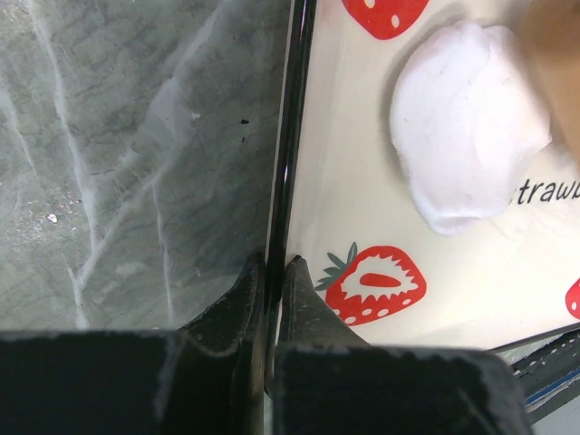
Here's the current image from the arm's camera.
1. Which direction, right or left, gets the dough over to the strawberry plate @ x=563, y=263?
right
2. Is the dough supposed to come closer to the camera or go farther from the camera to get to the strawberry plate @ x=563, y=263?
farther
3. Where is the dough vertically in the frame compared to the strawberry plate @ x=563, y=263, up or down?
up
